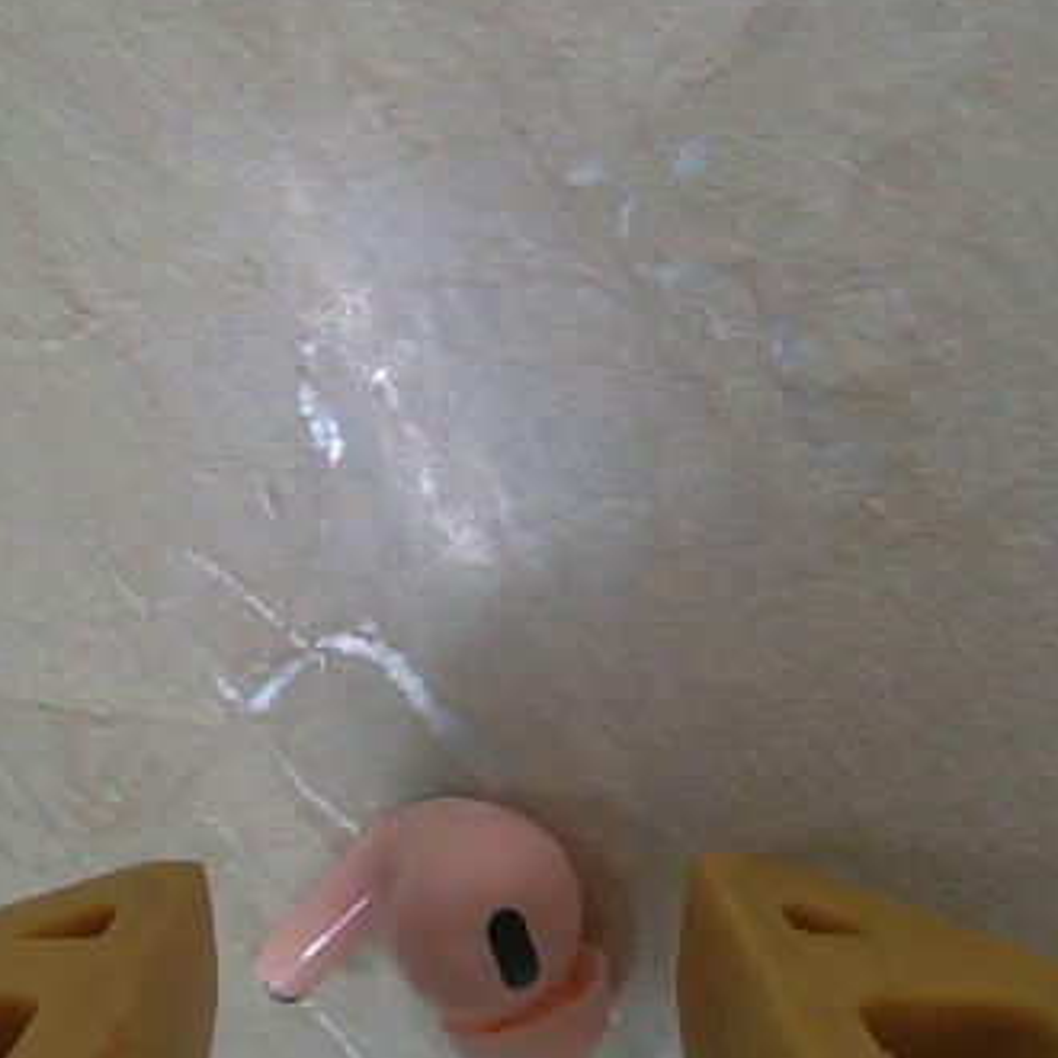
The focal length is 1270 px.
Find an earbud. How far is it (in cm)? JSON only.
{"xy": [472, 899], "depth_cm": 9.4}
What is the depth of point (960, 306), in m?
0.086
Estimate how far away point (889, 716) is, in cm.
9.1
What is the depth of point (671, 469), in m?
0.095
